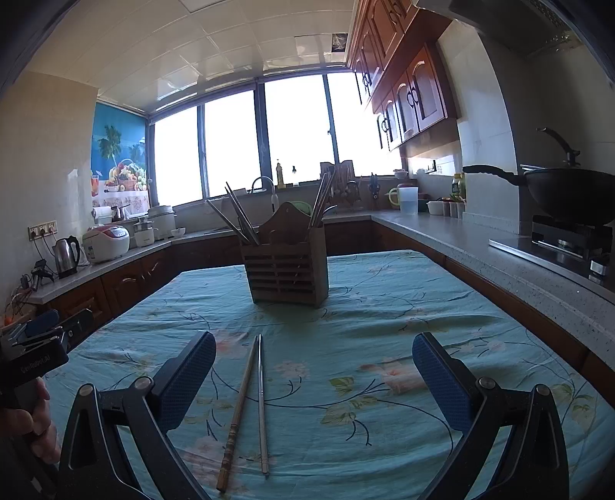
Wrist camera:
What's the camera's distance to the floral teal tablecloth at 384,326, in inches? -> The depth is 11.6 in.
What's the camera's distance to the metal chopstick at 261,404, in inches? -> The depth is 7.5 in.
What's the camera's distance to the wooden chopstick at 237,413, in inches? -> The depth is 6.9 in.
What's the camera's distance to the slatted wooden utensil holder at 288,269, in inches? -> The depth is 15.1 in.
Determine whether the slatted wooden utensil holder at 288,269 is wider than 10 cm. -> yes
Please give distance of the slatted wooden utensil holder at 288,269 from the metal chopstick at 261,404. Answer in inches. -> Looks like 9.0 in.
